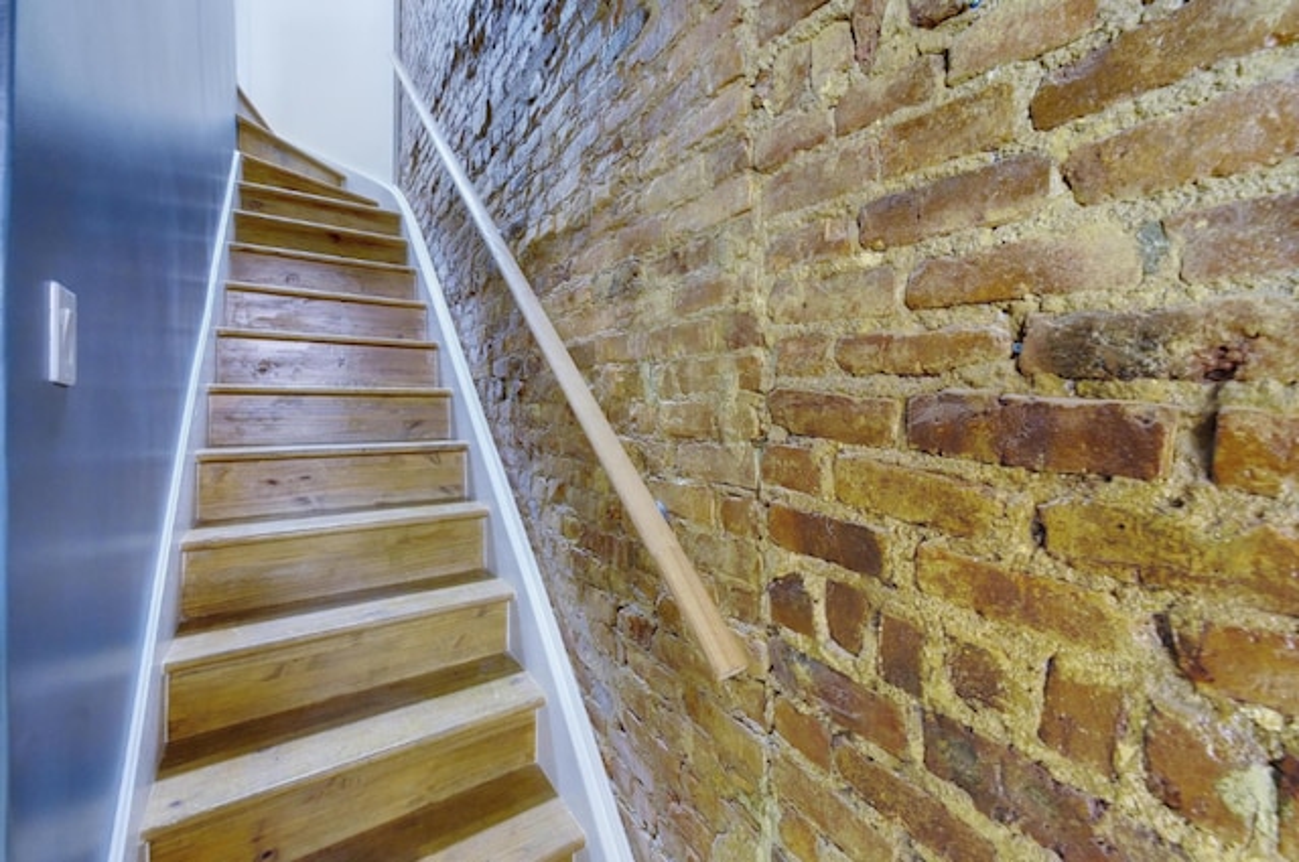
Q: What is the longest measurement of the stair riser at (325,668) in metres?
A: approximately 0.66 metres
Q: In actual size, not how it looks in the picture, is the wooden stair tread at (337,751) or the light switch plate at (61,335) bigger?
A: the wooden stair tread
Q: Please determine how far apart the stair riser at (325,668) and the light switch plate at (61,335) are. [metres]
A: approximately 0.81 metres
